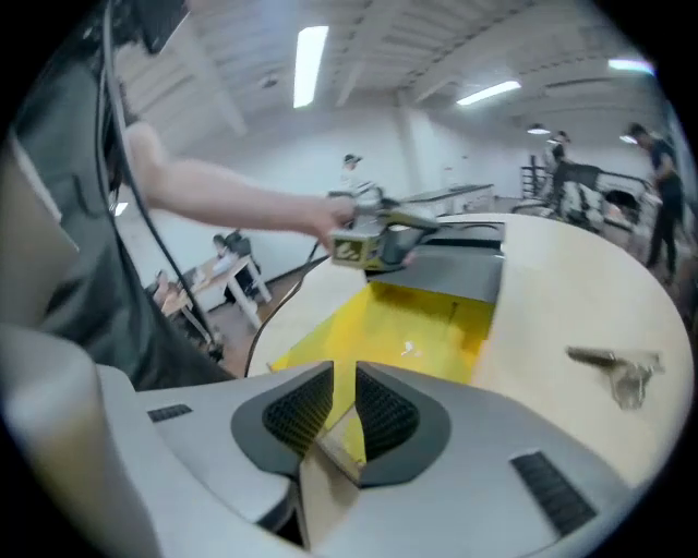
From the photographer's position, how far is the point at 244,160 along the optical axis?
214.1cm

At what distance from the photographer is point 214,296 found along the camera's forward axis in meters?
2.819

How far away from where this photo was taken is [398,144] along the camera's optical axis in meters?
2.734

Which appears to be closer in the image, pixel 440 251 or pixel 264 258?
pixel 440 251

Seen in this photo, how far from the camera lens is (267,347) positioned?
0.292 meters

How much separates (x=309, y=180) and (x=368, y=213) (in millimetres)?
2944

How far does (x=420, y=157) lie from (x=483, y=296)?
3734 millimetres

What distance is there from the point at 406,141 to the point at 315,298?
3.833 meters

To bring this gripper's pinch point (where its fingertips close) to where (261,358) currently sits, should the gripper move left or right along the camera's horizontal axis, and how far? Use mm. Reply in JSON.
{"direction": "left", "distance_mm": 156}

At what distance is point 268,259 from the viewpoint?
289.9 centimetres

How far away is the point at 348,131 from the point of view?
2.403m

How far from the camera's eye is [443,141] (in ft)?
9.163

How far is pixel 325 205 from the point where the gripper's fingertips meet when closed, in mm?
190

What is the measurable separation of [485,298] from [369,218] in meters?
0.166

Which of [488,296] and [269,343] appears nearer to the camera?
[488,296]

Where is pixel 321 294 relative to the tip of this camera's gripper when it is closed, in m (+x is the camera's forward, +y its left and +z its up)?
(0.297, 0.059, 0.006)

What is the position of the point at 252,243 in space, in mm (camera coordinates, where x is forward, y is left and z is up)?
(2715, 1722, 586)

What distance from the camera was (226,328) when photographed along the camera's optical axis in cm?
205.9

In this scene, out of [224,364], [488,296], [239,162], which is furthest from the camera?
[239,162]

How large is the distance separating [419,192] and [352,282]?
3645 mm

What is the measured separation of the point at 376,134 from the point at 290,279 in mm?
3199

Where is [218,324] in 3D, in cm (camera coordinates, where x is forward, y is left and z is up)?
(225.9, 213.2, -80.3)

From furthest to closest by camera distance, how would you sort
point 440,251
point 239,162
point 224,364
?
point 239,162 > point 224,364 > point 440,251

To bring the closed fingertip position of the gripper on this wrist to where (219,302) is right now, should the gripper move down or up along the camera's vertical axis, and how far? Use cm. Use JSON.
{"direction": "down", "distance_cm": 49.9}

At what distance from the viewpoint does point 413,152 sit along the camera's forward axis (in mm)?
2708

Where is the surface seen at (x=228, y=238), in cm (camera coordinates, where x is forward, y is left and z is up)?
(250.4, 210.4, 66.8)

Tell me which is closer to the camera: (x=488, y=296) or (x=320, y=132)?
(x=488, y=296)
